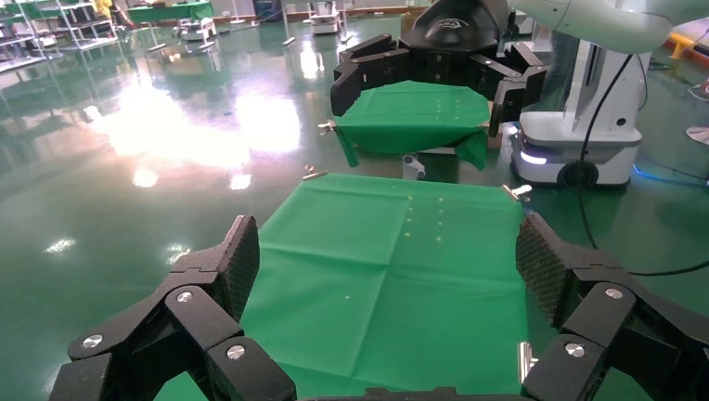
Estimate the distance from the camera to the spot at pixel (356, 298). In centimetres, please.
85.0cm
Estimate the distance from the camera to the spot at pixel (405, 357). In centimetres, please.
71.5cm
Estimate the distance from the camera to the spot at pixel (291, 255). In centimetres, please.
97.6cm
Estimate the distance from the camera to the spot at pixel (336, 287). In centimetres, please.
88.2cm
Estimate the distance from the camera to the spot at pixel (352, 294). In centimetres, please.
85.7cm
